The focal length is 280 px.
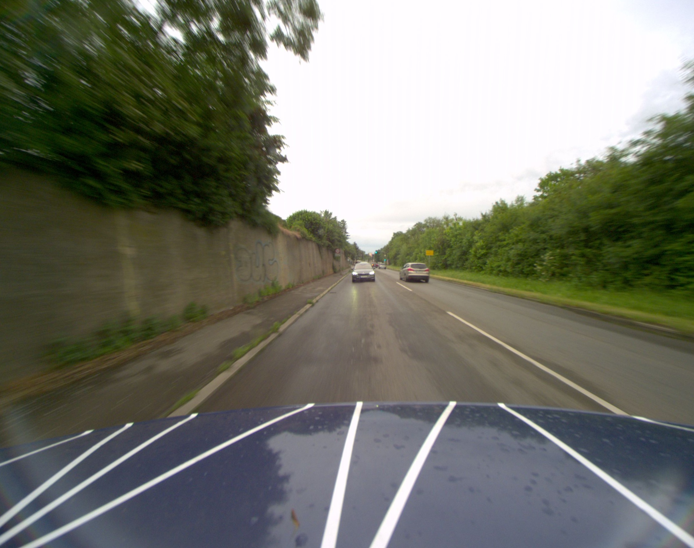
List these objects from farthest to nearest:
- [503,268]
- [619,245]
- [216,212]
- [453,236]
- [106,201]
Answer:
[453,236] → [503,268] → [619,245] → [216,212] → [106,201]

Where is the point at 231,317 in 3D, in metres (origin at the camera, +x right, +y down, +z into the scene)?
(-3.28, 1.22, 8.11)

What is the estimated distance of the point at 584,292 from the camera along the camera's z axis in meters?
12.6

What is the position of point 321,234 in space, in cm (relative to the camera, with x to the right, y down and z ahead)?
(-238, -385, 2667)

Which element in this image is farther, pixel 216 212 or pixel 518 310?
pixel 518 310

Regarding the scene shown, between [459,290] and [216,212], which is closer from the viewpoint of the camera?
[216,212]

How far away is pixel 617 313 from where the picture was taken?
8.26 metres

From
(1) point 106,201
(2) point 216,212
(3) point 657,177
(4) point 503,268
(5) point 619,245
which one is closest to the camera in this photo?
(1) point 106,201

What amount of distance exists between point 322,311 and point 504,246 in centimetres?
1788

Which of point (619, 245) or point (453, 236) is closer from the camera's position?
point (619, 245)

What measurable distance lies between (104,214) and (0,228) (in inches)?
52.3

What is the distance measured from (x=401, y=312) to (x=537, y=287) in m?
10.7

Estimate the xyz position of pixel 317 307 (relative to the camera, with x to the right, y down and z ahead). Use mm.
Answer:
(-1078, 1245, 10589)

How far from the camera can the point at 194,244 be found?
23.5ft

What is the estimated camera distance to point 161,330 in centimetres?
575

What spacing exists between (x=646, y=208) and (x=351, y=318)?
1162cm

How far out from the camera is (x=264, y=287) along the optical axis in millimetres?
11646

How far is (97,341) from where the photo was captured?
4.36 m

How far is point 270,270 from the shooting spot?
12611 millimetres

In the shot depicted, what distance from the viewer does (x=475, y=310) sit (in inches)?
356

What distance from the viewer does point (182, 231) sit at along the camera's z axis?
22.1 feet

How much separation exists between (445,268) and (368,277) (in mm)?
16774

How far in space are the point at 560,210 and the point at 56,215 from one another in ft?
68.4
